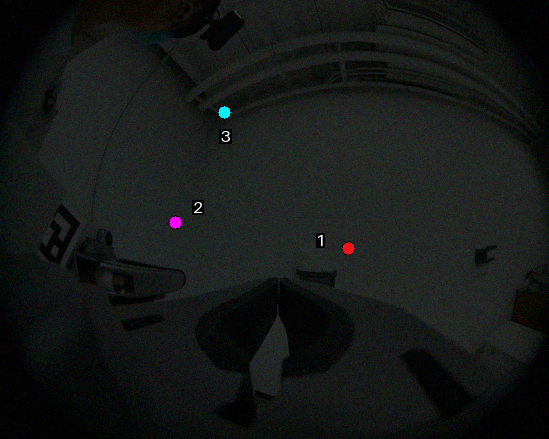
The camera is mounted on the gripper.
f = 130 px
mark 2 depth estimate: 90.7 centimetres
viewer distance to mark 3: 121.8 centimetres
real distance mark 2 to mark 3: 132.4 centimetres
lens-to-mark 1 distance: 59.7 centimetres
